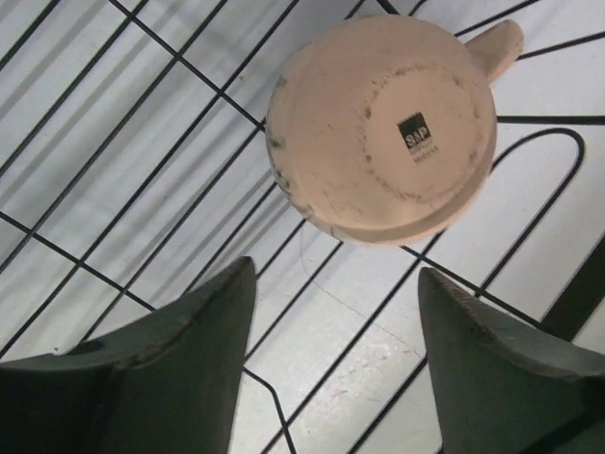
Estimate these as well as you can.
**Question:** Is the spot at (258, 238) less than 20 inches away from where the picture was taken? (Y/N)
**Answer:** Y

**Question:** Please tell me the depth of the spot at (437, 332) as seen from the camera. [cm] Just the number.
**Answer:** 11.9

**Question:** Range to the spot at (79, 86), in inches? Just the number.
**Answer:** 8.8

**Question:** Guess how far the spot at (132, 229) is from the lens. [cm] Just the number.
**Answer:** 24.9

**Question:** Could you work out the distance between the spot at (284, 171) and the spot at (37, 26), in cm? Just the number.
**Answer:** 14.9

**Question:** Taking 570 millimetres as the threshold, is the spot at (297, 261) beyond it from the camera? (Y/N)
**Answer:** N

